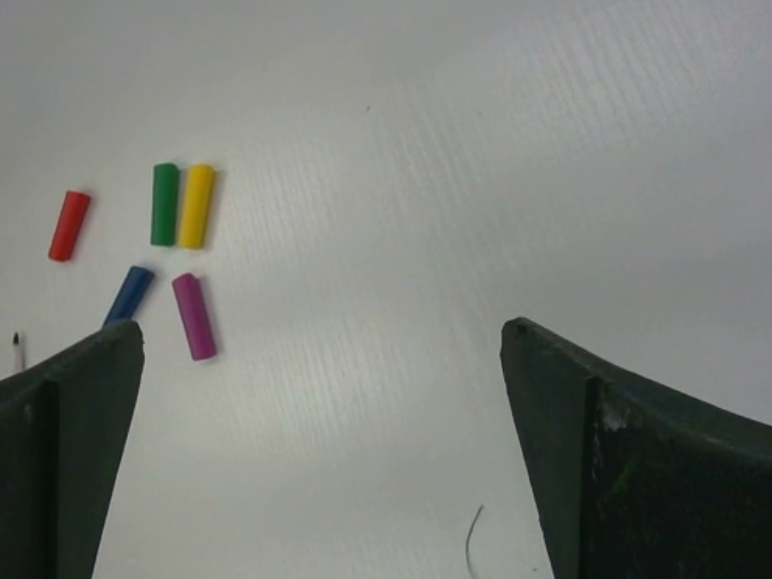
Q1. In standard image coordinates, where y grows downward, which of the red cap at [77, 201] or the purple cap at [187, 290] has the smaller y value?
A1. the red cap

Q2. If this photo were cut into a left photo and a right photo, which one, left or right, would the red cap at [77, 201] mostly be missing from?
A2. right

